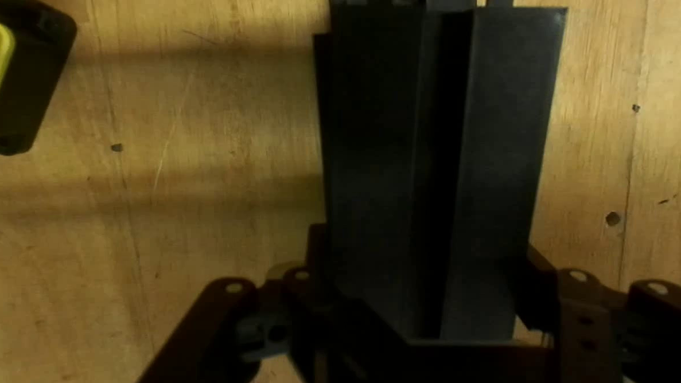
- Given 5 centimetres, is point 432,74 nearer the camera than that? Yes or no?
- no
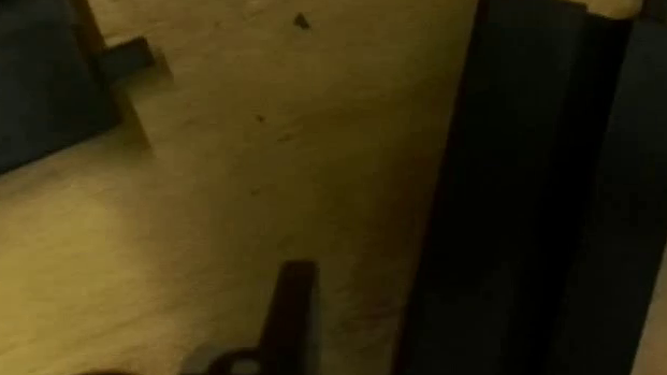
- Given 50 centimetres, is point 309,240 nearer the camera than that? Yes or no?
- yes
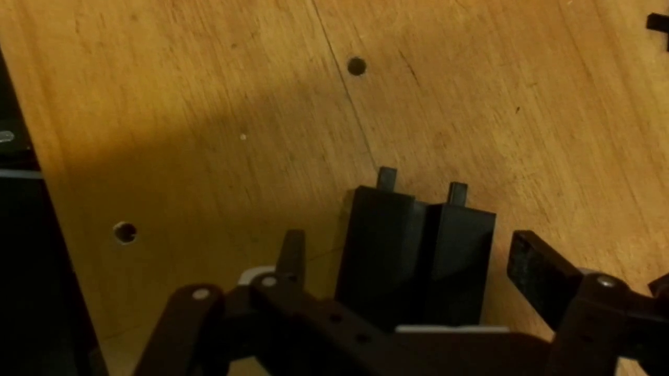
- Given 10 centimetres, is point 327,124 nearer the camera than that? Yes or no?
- no
